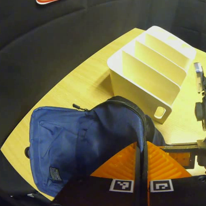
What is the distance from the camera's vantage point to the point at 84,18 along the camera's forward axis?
404 millimetres

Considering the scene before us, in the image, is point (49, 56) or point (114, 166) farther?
point (49, 56)

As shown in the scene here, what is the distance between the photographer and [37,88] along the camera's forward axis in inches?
19.05

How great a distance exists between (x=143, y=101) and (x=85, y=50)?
0.402 metres

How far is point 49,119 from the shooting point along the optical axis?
0.345 m

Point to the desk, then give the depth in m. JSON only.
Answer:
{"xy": [81, 85], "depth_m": 0.562}

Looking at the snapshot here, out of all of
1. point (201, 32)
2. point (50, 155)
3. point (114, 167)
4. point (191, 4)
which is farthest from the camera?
point (201, 32)

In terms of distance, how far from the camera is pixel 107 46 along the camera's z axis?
2.261 feet

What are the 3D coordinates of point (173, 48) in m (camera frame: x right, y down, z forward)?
(0.267, -0.245, 0.419)

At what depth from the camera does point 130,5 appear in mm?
520

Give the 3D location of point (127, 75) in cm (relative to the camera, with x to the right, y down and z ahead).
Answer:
(9.2, -11.8, 48.6)

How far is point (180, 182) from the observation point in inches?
2.29

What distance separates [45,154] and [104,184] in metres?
0.302

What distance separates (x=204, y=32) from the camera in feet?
2.517

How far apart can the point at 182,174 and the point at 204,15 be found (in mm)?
1332

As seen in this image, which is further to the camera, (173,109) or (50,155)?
(173,109)

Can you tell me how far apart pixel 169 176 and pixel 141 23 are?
1.062 metres

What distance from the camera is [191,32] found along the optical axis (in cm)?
86.6
